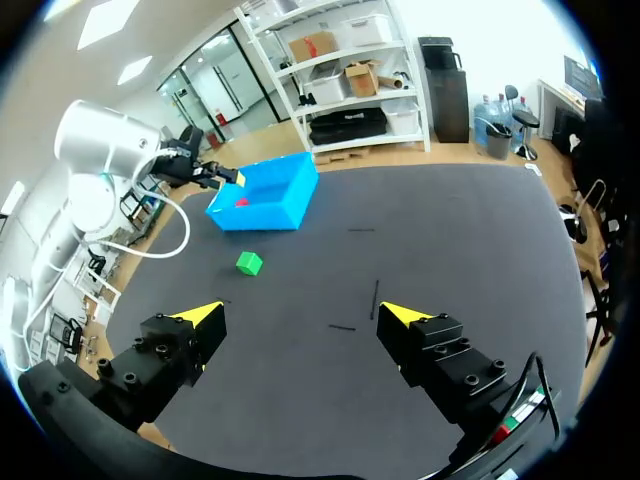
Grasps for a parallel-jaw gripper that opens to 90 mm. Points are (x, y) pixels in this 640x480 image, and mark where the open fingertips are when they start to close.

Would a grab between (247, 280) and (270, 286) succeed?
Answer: No

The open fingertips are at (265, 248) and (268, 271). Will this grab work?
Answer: No

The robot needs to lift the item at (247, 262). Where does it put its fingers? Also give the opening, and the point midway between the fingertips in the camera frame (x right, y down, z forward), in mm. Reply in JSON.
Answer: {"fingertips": [[245, 282], [258, 251]], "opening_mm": 68, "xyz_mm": [-104, 62, 376]}

